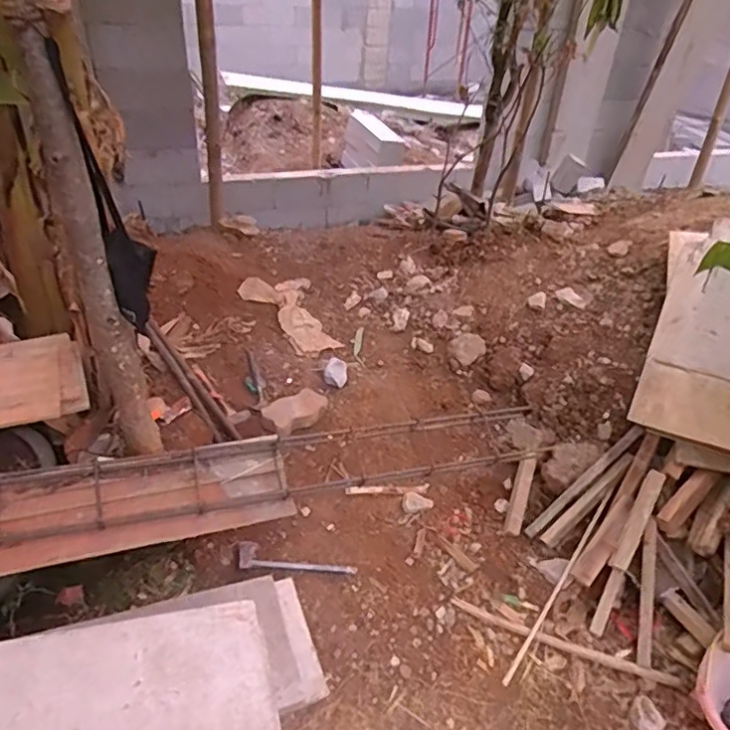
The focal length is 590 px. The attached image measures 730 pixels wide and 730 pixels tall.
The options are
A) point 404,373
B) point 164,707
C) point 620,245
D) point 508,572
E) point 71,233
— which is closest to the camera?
point 164,707

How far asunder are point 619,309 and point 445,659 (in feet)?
4.566

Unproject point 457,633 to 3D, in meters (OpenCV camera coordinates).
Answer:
(0.254, 0.733, 1.612)

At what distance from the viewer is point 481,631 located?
1619mm

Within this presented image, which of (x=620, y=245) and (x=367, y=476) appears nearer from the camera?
(x=367, y=476)

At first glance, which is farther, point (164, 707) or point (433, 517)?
point (433, 517)

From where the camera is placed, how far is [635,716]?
145.8 cm

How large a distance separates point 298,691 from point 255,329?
4.363 ft

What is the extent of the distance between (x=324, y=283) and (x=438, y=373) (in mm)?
754

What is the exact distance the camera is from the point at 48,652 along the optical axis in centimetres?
114.5

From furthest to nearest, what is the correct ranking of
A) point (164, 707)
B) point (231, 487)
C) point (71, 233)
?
point (231, 487) → point (71, 233) → point (164, 707)

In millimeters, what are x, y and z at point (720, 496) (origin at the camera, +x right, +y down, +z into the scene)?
(1032, 383, 1710)

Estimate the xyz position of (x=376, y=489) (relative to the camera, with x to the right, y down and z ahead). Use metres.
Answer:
(0.037, 0.401, 1.894)

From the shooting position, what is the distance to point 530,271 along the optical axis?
2.487 meters

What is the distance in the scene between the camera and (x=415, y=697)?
147.6cm

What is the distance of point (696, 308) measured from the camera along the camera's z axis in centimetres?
193.2

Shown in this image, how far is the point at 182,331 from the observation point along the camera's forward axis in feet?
7.153

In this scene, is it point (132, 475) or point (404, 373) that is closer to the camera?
point (132, 475)

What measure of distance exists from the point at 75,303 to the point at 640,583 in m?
1.722

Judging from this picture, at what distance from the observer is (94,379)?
5.585ft

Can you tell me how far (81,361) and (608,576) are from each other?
1608mm

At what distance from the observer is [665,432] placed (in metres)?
1.776

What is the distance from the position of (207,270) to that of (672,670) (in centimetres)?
214.5
